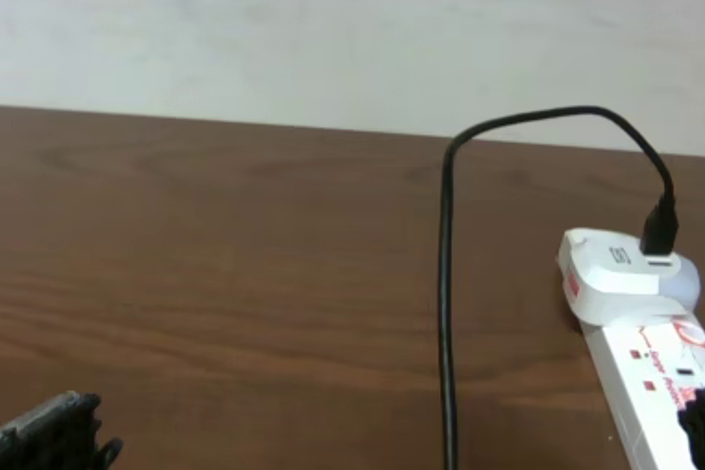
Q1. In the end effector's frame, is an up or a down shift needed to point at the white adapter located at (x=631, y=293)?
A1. Down

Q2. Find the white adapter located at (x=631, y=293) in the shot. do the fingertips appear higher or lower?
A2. Lower

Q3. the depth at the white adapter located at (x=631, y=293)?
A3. 32.5 cm

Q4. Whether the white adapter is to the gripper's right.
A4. Yes

